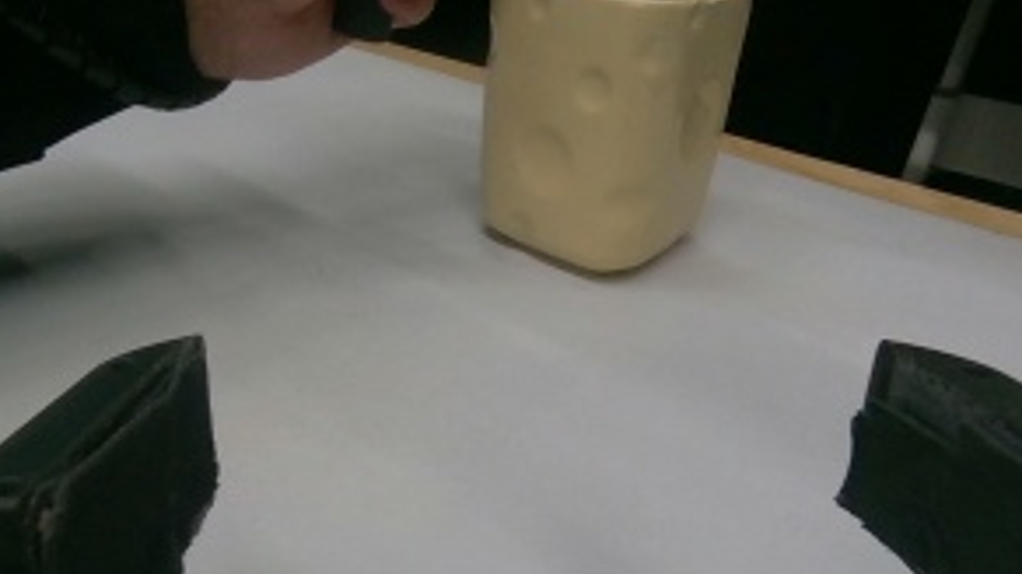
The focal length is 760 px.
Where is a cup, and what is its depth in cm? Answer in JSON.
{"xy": [610, 110], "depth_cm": 27.9}
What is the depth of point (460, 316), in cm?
29.3
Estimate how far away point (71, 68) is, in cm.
24.8
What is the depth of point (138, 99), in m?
0.266
